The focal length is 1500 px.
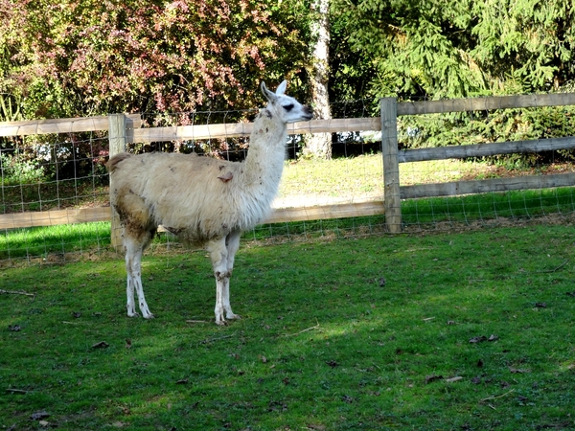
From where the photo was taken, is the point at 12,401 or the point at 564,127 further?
the point at 564,127

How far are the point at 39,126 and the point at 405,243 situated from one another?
466 cm

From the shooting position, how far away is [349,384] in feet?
31.9

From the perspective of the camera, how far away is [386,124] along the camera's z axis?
63.7ft

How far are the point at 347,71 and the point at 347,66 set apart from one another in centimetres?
71

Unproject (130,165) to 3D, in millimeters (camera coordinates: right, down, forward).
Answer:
(-1458, -468, 13970)

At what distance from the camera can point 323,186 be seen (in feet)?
83.4

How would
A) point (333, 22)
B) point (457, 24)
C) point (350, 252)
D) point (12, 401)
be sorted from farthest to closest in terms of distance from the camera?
1. point (333, 22)
2. point (457, 24)
3. point (350, 252)
4. point (12, 401)

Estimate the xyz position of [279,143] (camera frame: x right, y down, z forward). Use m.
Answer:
(-0.07, -0.64, 13.37)

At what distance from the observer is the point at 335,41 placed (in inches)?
1531

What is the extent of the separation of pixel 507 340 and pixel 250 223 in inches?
124

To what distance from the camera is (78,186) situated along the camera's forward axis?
1187 inches

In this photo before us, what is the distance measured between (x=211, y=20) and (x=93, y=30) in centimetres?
299

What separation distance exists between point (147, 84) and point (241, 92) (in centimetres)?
226

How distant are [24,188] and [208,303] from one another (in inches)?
609

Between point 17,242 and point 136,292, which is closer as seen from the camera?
point 136,292

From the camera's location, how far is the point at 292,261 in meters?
17.2

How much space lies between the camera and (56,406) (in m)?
9.31

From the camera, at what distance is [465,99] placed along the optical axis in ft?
65.3

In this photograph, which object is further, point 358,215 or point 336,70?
point 336,70

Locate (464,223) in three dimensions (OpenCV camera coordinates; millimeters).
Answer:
(2363, 109, 20072)

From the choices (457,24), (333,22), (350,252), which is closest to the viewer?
(350,252)

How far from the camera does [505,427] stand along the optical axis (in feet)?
27.0
